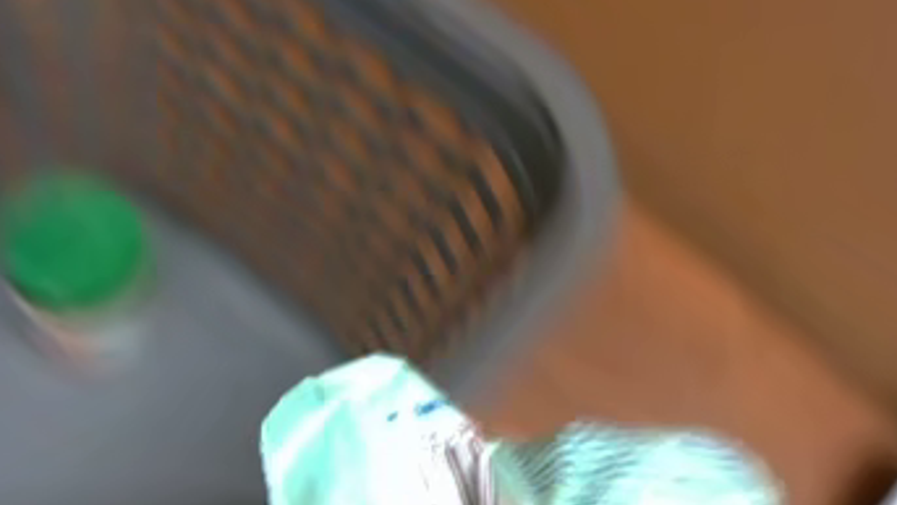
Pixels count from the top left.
(1) Measure the width of the green-lidded jar near [69, 231] from the image. Roughly is fine. Answer in a sentence.
Solution: Side to side, the width of the green-lidded jar near [69, 231] is about 7 cm.
(2) how long is the green-lidded jar near [69, 231] actually, not in the image
Roughly is fine. Answer in a sentence.
Solution: In the real world, the longest dimension of the green-lidded jar near [69, 231] is about 11 cm.
(3) What's the distance from my viewpoint to the green-lidded jar near [69, 231]? Roughly is fine. Answer in a sentence.
Solution: Along the camera's viewing axis, the green-lidded jar near [69, 231] is 41 cm out.
